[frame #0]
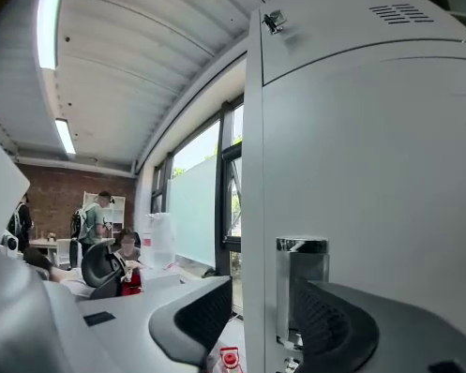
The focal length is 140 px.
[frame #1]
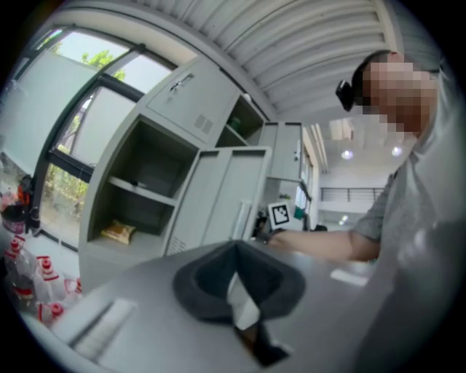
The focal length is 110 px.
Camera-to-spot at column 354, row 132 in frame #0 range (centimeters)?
8 cm
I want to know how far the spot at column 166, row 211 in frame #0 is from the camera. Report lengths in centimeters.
250 cm
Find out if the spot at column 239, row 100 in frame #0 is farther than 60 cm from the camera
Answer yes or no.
Yes
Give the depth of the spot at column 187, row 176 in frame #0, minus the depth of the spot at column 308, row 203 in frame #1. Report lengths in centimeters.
-263 cm
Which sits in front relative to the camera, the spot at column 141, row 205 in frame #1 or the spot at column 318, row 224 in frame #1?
The spot at column 141, row 205 in frame #1
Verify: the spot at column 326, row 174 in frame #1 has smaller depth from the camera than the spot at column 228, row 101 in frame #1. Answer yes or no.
No
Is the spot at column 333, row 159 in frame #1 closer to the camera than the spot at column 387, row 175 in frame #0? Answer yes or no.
No
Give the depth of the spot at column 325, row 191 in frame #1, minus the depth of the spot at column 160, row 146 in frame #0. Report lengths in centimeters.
280 cm
